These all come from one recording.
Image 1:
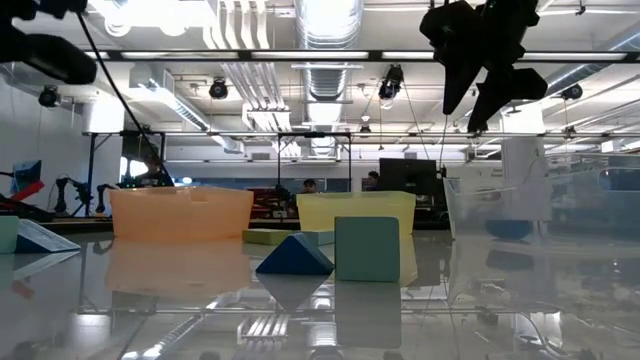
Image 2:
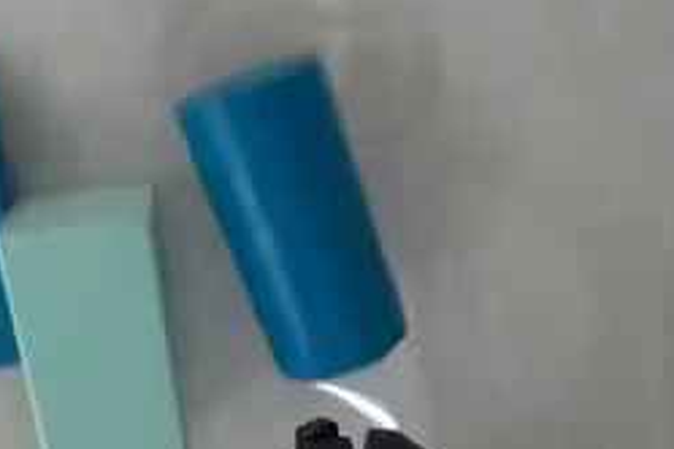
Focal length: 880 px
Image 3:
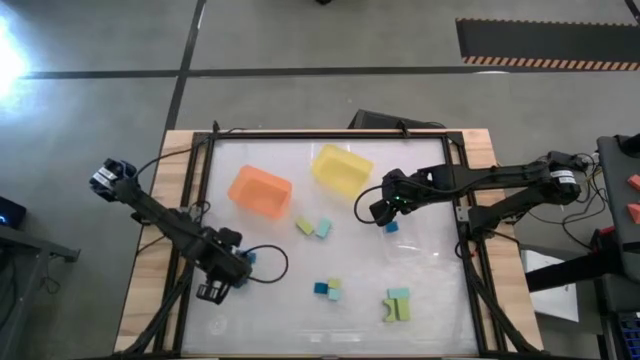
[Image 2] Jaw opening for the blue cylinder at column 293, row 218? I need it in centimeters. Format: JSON {"result_cm": 2.7}
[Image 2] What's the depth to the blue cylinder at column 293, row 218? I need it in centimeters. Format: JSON {"result_cm": 16.2}
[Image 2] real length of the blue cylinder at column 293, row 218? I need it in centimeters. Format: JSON {"result_cm": 6.1}
